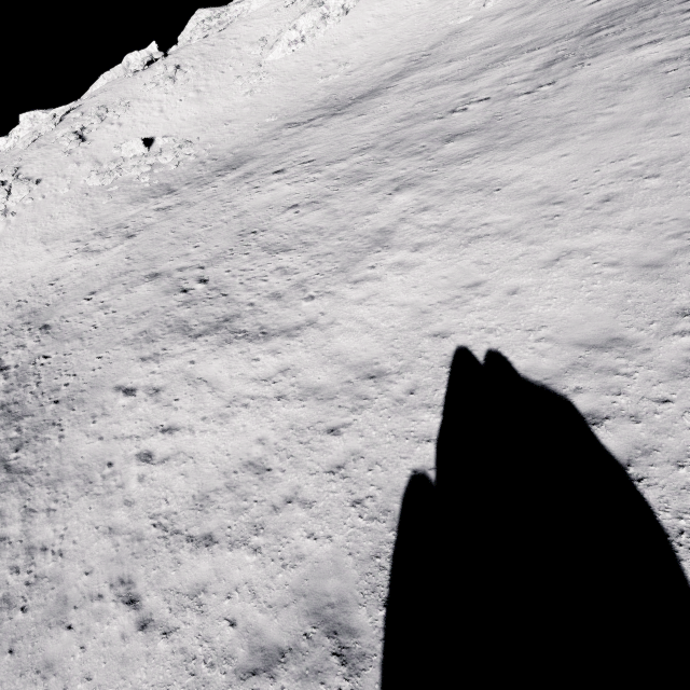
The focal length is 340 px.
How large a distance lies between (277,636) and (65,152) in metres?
46.9

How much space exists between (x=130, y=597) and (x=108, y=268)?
19.5 metres

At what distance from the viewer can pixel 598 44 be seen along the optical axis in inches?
648

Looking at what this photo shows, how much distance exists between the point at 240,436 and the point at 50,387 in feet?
34.6

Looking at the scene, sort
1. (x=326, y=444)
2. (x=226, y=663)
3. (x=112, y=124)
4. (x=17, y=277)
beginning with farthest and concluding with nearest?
(x=112, y=124)
(x=17, y=277)
(x=326, y=444)
(x=226, y=663)

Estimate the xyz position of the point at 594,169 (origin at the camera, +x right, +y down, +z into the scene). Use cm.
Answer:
(825, -579, 1141)

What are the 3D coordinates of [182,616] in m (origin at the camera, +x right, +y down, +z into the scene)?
(-3.60, 6.01, 7.64)

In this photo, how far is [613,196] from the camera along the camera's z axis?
10.4 meters

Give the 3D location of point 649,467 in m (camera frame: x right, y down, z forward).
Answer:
(5.48, 2.20, 6.21)

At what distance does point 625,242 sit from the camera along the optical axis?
9.33 meters

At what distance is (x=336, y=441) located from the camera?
9.22 meters

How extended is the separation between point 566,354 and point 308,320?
8.02m

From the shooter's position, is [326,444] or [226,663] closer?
[226,663]

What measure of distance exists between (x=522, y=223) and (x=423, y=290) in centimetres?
392

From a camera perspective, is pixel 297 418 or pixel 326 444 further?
pixel 297 418

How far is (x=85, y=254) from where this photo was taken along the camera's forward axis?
24.7 metres

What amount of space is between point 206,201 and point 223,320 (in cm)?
1350

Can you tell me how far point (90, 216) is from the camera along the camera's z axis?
96.4 feet

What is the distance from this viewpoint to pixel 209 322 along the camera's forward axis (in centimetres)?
1444

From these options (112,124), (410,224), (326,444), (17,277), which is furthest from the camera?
(112,124)

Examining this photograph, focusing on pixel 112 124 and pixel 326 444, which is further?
pixel 112 124

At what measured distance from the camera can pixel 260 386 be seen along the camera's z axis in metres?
11.4

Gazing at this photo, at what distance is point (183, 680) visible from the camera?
6840 mm
